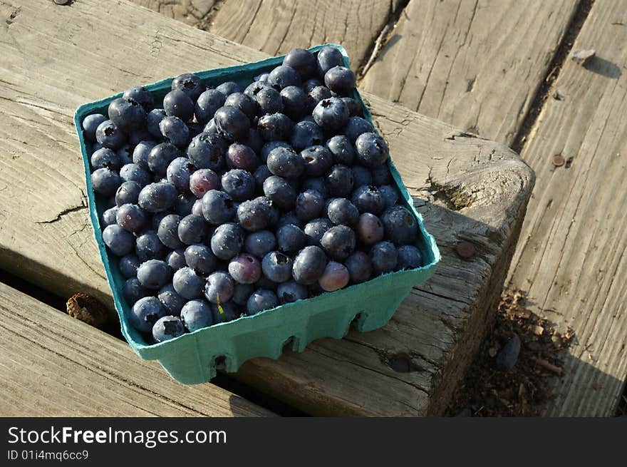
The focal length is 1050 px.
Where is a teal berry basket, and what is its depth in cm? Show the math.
Location: (282, 318)
Opposite edges: (91, 212), (385, 324)
Apparent size = sqrt((385 - 91)^2 + (324 - 212)^2) = 315 px
True size: about 12.7 cm
Depth = focal length * true size / apparent size = 1050 * 12.7 / 315 = 42.3 cm
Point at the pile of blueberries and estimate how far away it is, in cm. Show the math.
Location: (244, 195)
Opposite edges: (102, 215), (390, 175)
Apparent size = sqrt((390 - 102)^2 + (215 - 175)^2) = 291 px
True size: about 11.7 cm
Depth = focal length * true size / apparent size = 1050 * 11.7 / 291 = 42.2 cm
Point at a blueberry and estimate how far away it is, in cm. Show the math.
Location: (207, 151)
Opposite edges: (189, 145), (224, 157)
Apparent size = sqrt((224 - 189)^2 + (157 - 145)^2) = 37 px
True size: about 1.5 cm
Depth = focal length * true size / apparent size = 1050 * 1.5 / 37 = 42.6 cm
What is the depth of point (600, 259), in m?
0.607
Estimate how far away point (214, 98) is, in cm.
44.3
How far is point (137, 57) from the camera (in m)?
0.543
